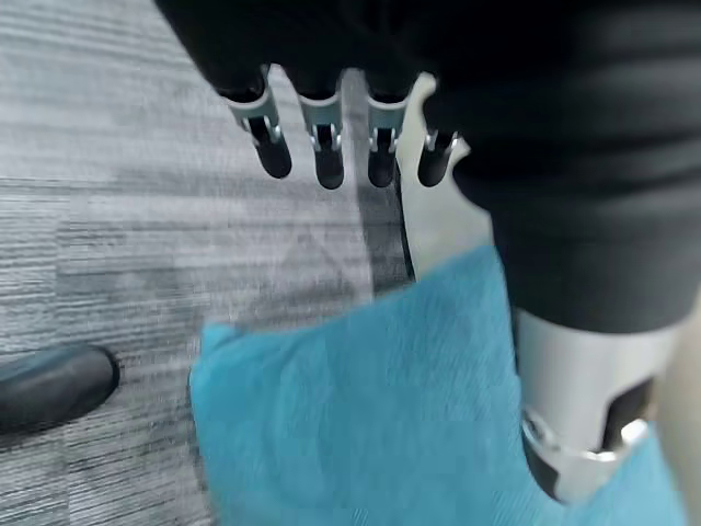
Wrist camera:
(1) distance camera point (185, 149)
Solution: Maybe 49.8 cm.
(2) Looking at this photo, would you say point (48, 318) is nearer to the camera than point (138, 115)?
Solution: yes
(3) Camera-to-point (119, 253) range?
Solution: About 44.5 cm from the camera.
(4) How far are point (119, 253) and point (194, 239) from each other?
Solution: Roughly 9.0 cm.
